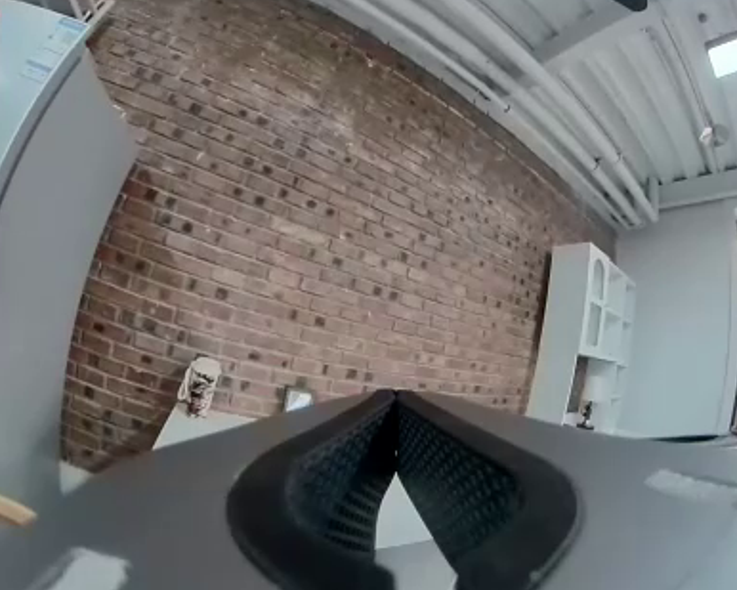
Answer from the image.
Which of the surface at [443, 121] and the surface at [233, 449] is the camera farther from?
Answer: surface at [443, 121]
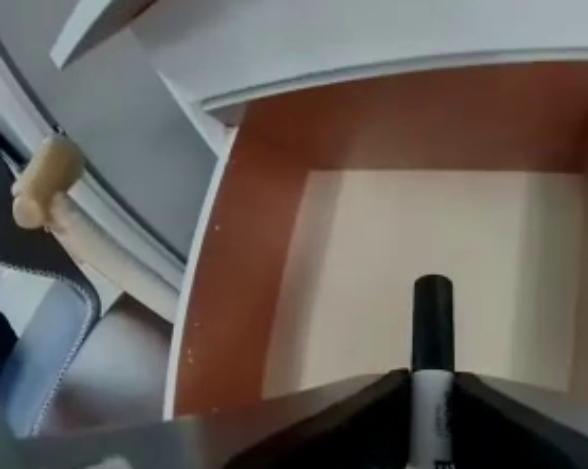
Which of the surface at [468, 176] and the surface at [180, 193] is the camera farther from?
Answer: surface at [180, 193]
